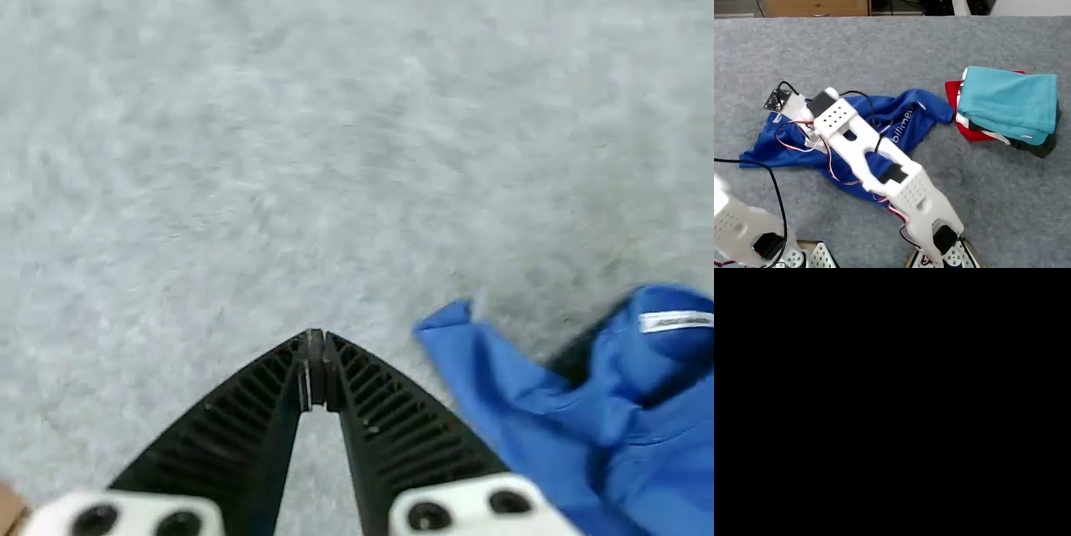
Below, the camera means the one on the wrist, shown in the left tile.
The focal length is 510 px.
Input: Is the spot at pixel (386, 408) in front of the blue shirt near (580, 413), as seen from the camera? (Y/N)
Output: Y
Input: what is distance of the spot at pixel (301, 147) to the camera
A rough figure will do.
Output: 21 centimetres
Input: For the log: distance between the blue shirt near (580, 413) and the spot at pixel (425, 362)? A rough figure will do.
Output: 7 centimetres
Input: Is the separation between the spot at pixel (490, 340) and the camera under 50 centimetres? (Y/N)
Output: Y
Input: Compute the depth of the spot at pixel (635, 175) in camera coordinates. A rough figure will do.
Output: 22 centimetres
